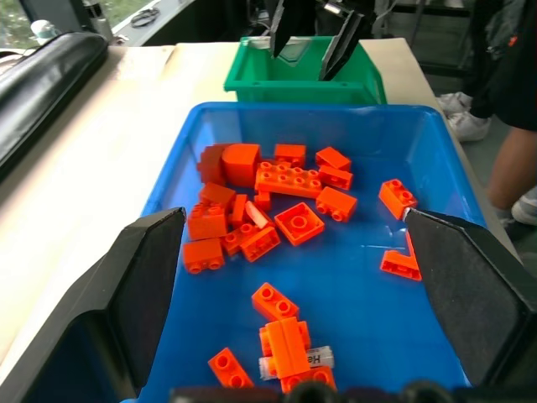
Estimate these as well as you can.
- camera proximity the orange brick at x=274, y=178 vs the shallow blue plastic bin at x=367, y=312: The shallow blue plastic bin
